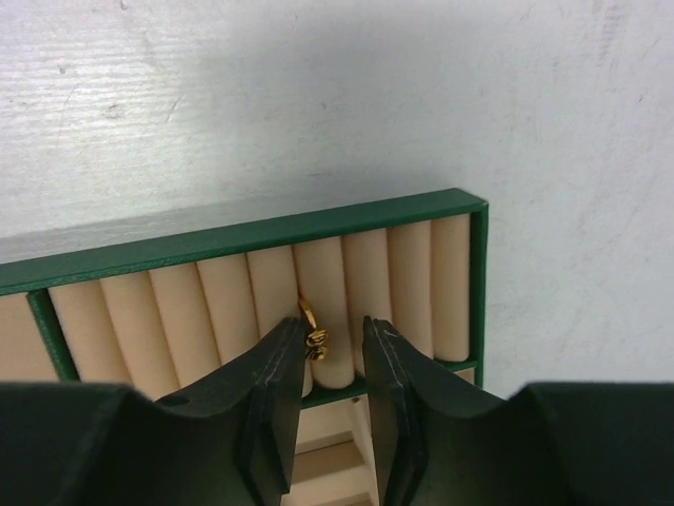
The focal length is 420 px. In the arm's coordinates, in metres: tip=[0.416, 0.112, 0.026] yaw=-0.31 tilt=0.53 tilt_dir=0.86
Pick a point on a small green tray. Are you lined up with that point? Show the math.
Small green tray: pixel (263, 237)
Where the gripper would land: (326, 303)
Offset right in the picture ≈ -0.020 m
Offset up in the picture ≈ 0.027 m
Picture right, in the arm's axes = (cos(yaw), sin(yaw)) = (cos(-0.31), sin(-0.31)) = (0.952, -0.305)
Picture up, in the arm's axes = (-sin(yaw), cos(yaw)) = (0.305, 0.952)
Move = offset right * picture right + offset up * picture up = -0.020 * (0.952, -0.305) + 0.027 * (0.305, 0.952) = (-0.011, 0.032) m
Target = tip + move = (0.416, 0.112) + (-0.011, 0.032) = (0.405, 0.144) m
Length of the move = sqrt((-0.011)^2 + 0.032^2) = 0.034 m
Lined up (within 0.02 m)? 0.034 >= 0.02, so no
